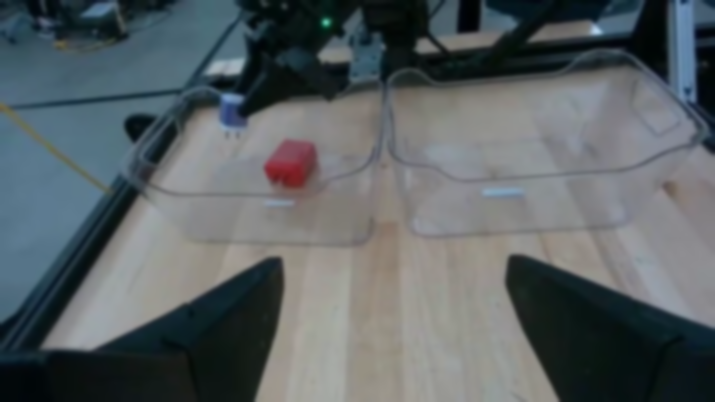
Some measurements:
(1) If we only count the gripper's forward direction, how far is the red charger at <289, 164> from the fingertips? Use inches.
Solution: Still 13 inches.
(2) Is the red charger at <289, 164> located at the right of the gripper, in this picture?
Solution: No
